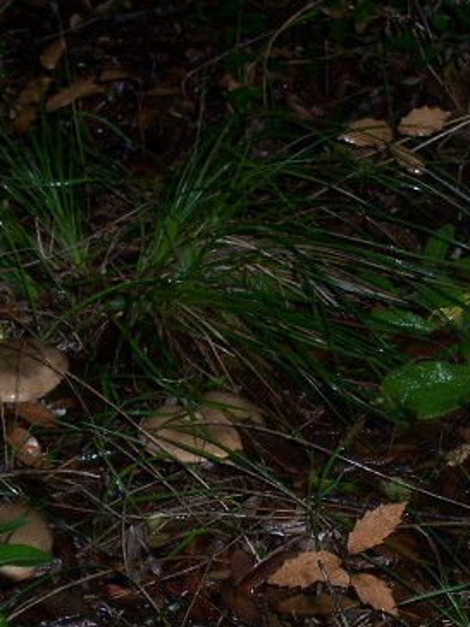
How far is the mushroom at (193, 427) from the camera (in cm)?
347.5
